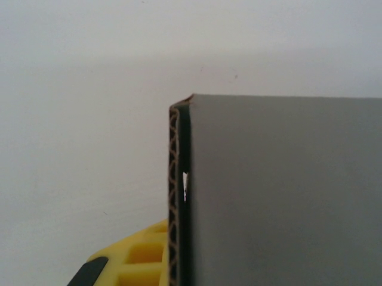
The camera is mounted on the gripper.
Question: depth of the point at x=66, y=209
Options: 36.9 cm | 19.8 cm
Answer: 19.8 cm

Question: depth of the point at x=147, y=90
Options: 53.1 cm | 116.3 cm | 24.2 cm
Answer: 24.2 cm

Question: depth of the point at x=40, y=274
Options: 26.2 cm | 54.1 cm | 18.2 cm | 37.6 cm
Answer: 18.2 cm

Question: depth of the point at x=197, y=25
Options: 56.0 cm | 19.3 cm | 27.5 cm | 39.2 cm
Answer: 27.5 cm

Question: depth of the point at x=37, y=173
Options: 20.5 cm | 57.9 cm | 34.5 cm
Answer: 20.5 cm

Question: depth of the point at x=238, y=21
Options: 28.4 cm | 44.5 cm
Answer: 28.4 cm

